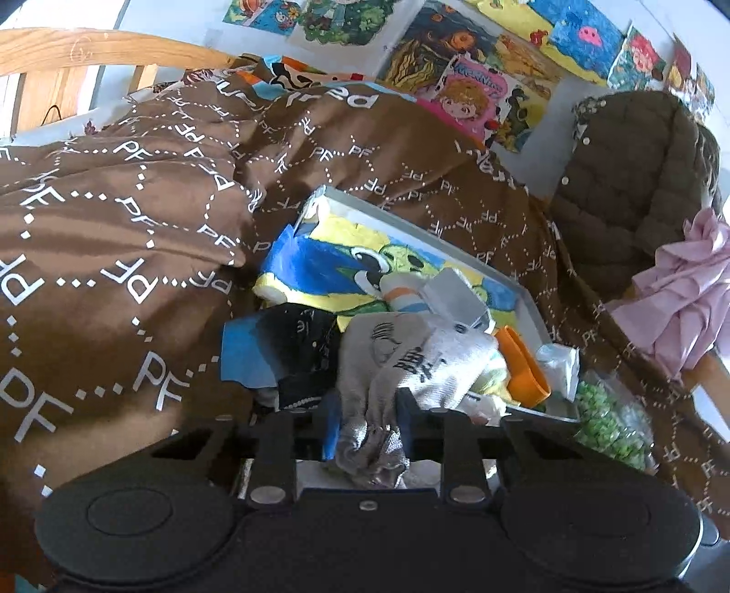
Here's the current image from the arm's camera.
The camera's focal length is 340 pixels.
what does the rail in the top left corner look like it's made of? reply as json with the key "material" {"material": "wood"}
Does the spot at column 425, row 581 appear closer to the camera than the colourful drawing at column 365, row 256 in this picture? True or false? True.
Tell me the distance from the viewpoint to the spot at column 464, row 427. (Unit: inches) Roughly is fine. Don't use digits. Four inches.
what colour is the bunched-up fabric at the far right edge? it's a pale pink.
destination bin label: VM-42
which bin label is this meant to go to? bin VM-42
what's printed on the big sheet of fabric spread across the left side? white letters and dotted lines
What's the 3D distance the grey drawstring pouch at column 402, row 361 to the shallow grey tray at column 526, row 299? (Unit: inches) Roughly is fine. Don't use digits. Sixteen inches.
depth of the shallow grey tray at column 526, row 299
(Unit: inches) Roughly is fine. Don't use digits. Twenty inches.
